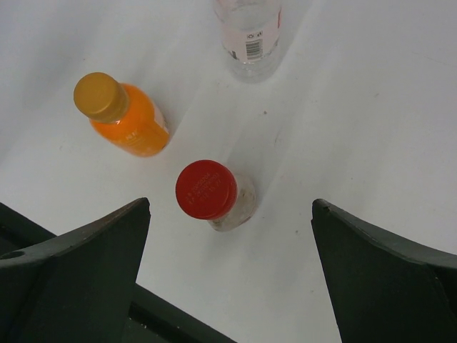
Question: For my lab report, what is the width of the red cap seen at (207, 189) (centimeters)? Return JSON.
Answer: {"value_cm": 4}

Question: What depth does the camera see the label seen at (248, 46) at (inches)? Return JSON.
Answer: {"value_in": 11}

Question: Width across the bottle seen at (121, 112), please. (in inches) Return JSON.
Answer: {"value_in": 2}

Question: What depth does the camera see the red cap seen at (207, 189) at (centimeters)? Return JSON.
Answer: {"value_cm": 18}

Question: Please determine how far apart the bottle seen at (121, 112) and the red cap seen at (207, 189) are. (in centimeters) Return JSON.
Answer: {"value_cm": 12}

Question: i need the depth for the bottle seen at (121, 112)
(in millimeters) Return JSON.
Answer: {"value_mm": 248}

